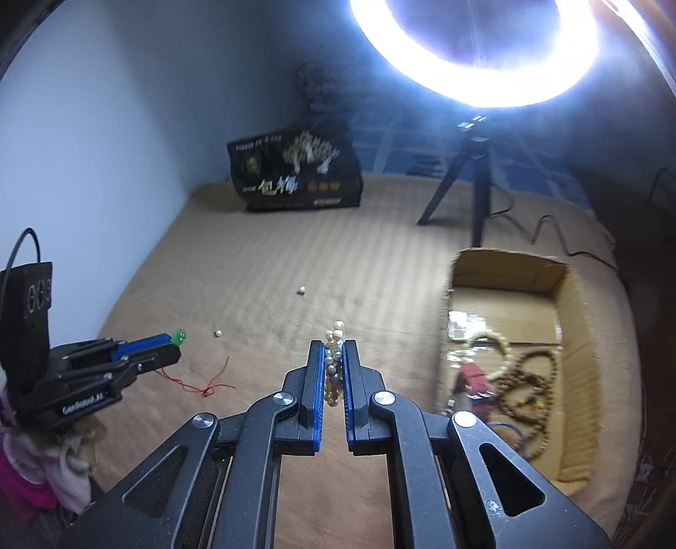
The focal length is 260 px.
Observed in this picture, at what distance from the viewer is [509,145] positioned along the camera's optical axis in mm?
557

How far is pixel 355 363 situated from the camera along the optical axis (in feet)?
0.328

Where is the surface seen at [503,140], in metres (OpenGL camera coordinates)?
(0.516, 0.424, -0.577)

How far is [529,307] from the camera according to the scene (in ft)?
0.851

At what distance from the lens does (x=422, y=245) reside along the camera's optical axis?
1.201 feet

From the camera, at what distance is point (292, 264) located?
39.3 centimetres

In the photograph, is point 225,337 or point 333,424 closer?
point 333,424

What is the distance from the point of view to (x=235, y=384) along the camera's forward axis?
289 millimetres

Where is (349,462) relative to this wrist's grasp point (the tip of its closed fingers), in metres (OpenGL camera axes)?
(0.016, -0.144, -0.083)

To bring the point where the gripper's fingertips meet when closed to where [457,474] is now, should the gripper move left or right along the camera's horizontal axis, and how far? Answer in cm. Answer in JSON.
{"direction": "right", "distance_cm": 3.4}

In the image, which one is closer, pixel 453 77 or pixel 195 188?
pixel 453 77

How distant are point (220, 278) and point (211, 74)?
24.94 inches

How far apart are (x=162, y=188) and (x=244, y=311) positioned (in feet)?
1.422

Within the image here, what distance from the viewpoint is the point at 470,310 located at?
279 millimetres

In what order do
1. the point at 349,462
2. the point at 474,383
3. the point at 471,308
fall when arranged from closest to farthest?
the point at 474,383
the point at 349,462
the point at 471,308

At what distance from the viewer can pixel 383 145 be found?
0.622 metres

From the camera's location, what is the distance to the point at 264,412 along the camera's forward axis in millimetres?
72

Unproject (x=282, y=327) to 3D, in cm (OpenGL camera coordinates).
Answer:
(-6.4, -6.0, -32.8)

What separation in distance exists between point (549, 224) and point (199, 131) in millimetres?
854

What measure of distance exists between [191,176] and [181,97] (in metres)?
0.234

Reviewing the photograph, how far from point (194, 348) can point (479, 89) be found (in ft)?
1.603

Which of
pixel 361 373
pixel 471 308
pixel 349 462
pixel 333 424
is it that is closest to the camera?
pixel 361 373

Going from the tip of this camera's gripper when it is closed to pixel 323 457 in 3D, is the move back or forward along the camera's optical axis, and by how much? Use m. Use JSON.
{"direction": "forward", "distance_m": 0.091}

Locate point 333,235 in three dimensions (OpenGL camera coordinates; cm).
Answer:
(0.1, 7.2, -41.5)

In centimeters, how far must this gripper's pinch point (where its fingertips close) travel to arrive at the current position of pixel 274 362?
19.5

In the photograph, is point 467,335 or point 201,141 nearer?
point 467,335

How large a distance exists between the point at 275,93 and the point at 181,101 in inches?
17.70
